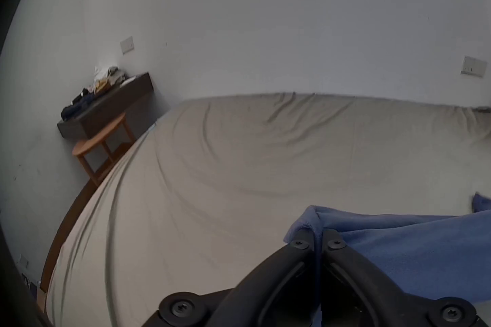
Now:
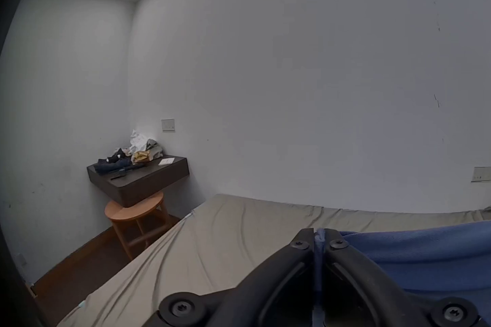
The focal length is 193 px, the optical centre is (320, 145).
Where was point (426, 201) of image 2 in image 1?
[412, 88]
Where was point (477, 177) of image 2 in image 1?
[468, 69]
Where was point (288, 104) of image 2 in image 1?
out of view
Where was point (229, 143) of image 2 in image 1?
[188, 39]
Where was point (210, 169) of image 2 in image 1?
[171, 76]
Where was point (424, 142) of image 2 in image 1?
[408, 18]
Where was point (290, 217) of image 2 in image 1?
[257, 106]
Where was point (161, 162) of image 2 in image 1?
[123, 84]
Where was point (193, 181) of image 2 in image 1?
[157, 94]
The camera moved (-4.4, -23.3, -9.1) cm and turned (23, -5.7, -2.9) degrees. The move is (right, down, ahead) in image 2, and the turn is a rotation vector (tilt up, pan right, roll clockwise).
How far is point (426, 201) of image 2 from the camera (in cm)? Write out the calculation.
Match in image 1: (412, 88)
Lens distortion: too large to triangulate
Depth by eye ≈ 98.9 cm
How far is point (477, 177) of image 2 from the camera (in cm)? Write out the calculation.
Match in image 1: (468, 69)
Lens distortion: too large to triangulate
Depth by eye ≈ 89.7 cm
